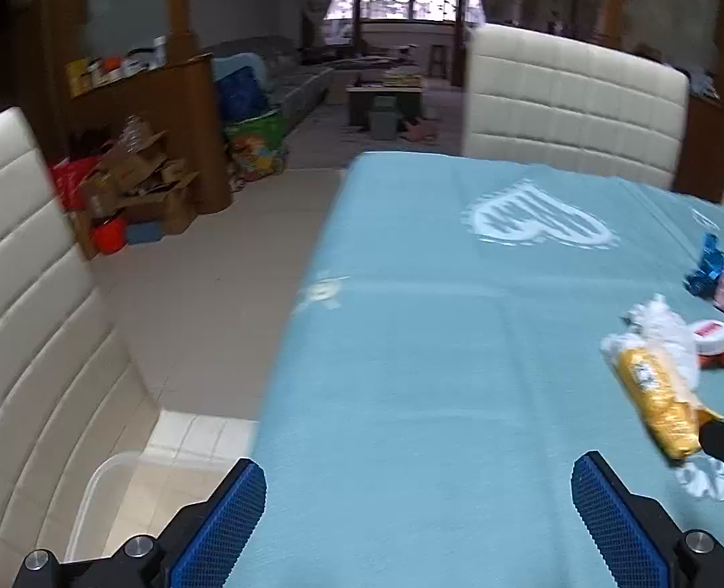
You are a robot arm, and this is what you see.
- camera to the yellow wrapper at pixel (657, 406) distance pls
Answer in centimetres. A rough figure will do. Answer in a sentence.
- The distance between the lens and the yellow wrapper at pixel (657, 406) is 19 centimetres.
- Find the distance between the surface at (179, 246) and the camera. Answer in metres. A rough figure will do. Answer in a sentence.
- The estimated depth of the surface at (179, 246) from the camera is 1.92 metres.
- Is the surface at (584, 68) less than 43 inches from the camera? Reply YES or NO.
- YES
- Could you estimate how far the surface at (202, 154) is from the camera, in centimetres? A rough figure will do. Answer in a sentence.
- In camera coordinates, the surface at (202, 154) has a depth of 198 centimetres.
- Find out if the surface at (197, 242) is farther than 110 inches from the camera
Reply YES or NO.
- NO
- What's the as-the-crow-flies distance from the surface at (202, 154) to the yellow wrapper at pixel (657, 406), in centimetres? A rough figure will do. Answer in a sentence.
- Going straight from the surface at (202, 154) to the yellow wrapper at pixel (657, 406) covers 222 centimetres.
